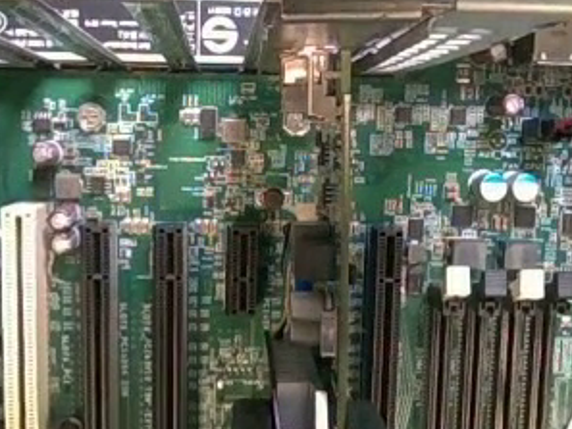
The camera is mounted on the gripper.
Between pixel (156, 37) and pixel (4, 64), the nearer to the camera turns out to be pixel (156, 37).
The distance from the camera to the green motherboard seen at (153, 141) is 21.6 cm.
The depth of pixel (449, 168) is 22.3 cm.
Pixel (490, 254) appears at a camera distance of 22.6 cm.
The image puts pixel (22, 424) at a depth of 20.6 cm.
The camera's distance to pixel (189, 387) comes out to 22.3 cm.
